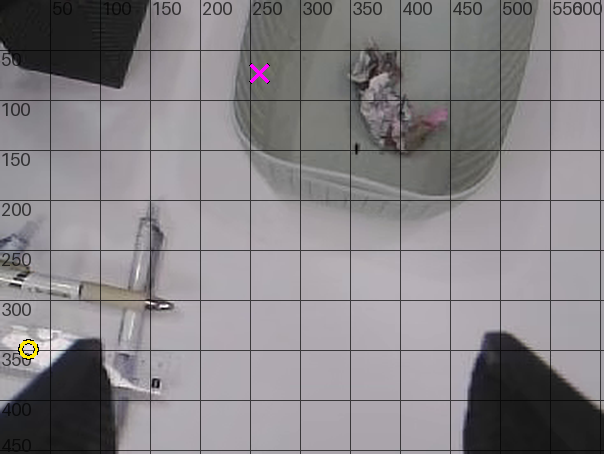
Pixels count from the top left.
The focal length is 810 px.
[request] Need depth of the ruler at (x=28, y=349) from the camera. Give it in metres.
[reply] 0.482
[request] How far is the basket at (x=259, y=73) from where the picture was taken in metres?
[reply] 0.483
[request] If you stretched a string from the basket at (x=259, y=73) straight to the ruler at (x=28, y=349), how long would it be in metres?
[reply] 0.214
